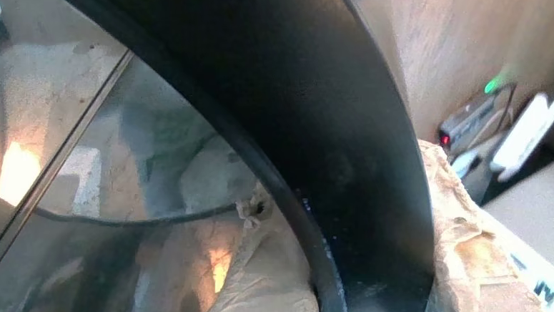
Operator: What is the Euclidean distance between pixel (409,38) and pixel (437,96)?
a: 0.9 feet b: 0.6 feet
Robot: a
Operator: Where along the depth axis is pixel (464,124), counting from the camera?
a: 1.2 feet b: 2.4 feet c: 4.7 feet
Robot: c
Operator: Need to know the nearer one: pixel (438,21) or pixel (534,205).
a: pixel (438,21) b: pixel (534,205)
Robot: a
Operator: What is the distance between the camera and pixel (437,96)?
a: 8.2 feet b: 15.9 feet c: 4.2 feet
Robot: c
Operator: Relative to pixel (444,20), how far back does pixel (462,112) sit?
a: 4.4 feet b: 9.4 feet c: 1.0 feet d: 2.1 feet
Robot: c
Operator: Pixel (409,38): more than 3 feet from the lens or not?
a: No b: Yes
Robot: b
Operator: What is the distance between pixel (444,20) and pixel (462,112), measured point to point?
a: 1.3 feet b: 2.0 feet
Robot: a
